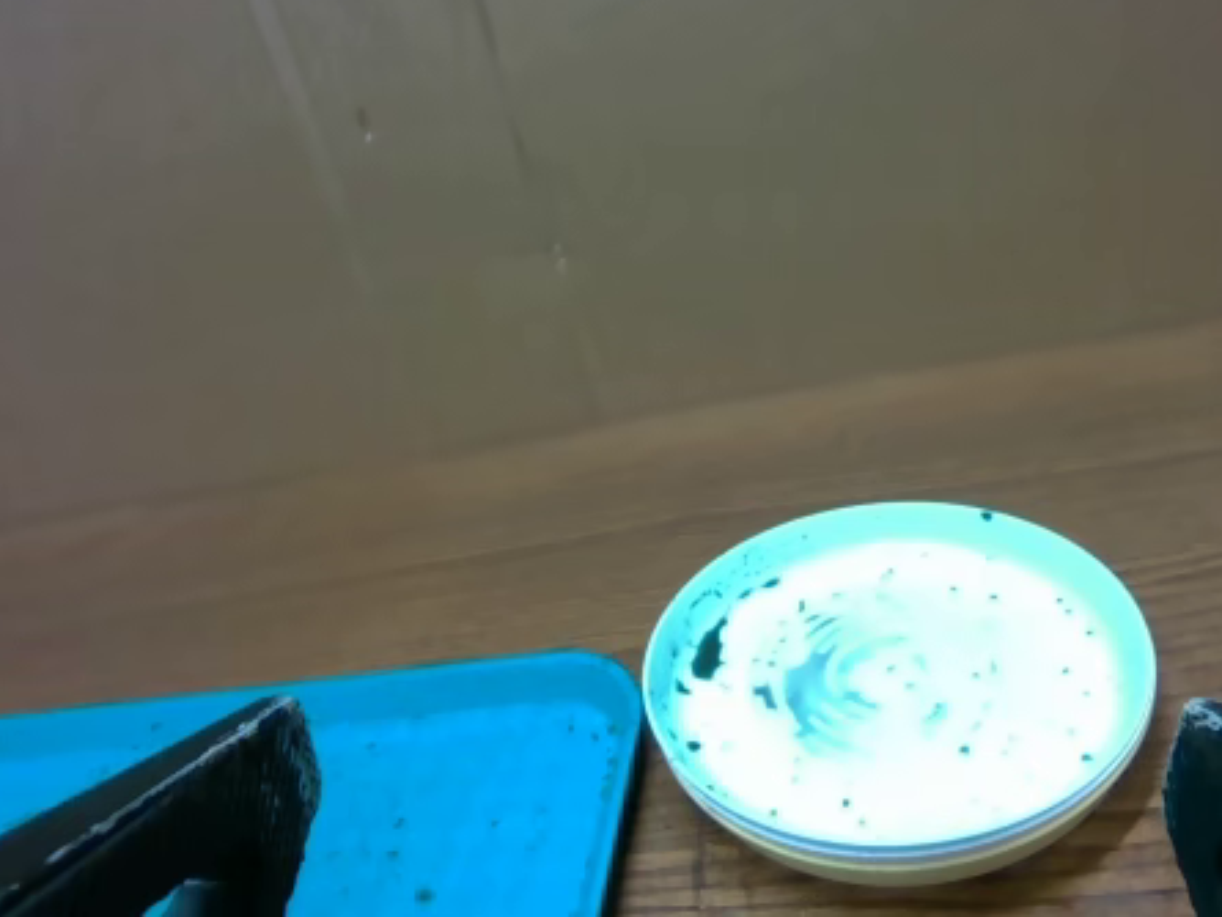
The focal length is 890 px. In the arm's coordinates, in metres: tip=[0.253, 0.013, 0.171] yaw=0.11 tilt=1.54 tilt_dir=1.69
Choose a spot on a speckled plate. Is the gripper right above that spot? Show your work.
Speckled plate: at (904, 674)
Where the gripper would land: below the image
Error right in the image ≈ 0.027 m
Error up in the image ≈ 0.193 m
Image right, in the arm's axes = (cos(yaw), sin(yaw)) = (cos(0.11), sin(0.11)) = (0.994, 0.110)
Image up, in the arm's axes = (-sin(yaw), cos(yaw)) = (-0.110, 0.994)
Move = error right × image right + error up × image up = 0.027 × (0.994, 0.110) + 0.193 × (-0.110, 0.994) = (0.006, 0.195) m
Goal = tip + move = (0.253, 0.013) + (0.006, 0.195) = (0.259, 0.208) m
Distance to move = √(0.006² + 0.195²) = 0.195 m
Lined up (within 0.02 m)? 0.195 ≥ 0.02, so no
